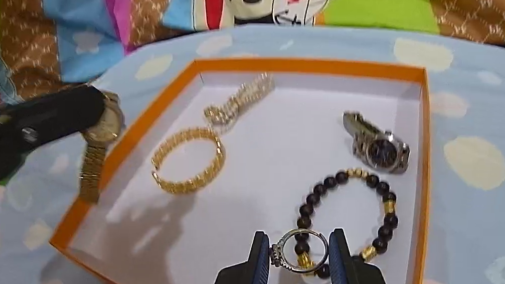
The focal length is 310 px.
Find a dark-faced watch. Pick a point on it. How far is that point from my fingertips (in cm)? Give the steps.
Where the fingertips would meet: at (302, 251), depth ≈ 12.9 cm
Dark-faced watch: at (382, 150), depth ≈ 18.6 cm
Ahead = object depth − fingertip depth = 18.6 − 12.9 = 5.7 cm
Right of the fingertips ≈ 5.0 cm
Down from the fingertips ≈ -4.6 cm
Distance = √(ahead² + right² + down²) = √(5.7² + 5.0² + (-4.6)²) = 8.9 cm
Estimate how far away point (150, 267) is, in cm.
16.6
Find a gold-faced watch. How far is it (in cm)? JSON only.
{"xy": [107, 130], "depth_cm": 11.8}
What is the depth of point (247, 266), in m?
0.097
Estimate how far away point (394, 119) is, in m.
0.221
